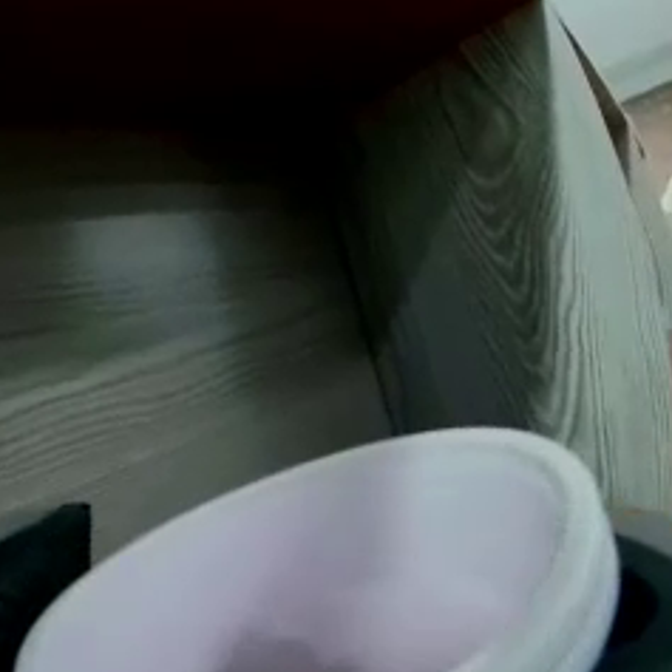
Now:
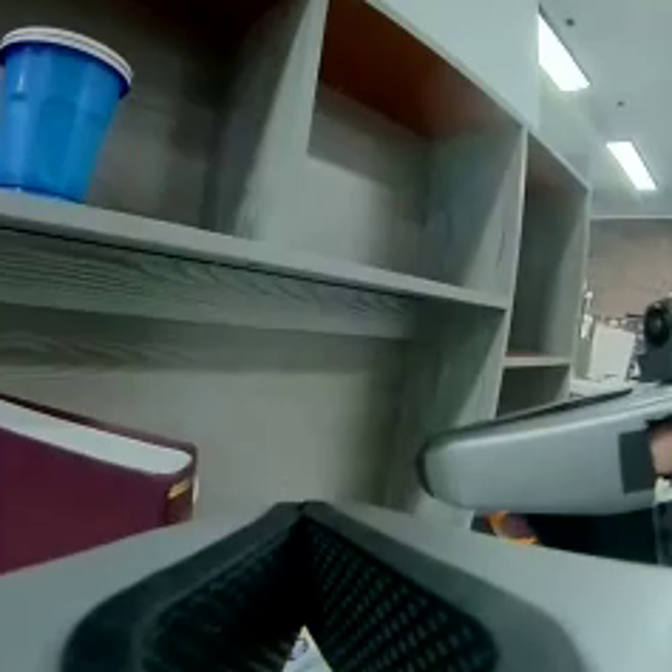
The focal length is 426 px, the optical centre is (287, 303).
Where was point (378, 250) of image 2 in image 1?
hidden
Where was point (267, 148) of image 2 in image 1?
[579, 350]
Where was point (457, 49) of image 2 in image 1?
hidden
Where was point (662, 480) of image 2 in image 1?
moved
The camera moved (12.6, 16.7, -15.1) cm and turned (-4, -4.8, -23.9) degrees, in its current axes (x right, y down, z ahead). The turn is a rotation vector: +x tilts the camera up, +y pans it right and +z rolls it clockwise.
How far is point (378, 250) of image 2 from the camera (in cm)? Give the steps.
In image 1: hidden, so can't triangulate
Estimated depth ≈ 51.3 cm
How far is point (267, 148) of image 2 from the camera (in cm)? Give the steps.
In image 1: (579, 350)
Lens distortion: too large to triangulate
Estimated depth ≈ 29.4 cm
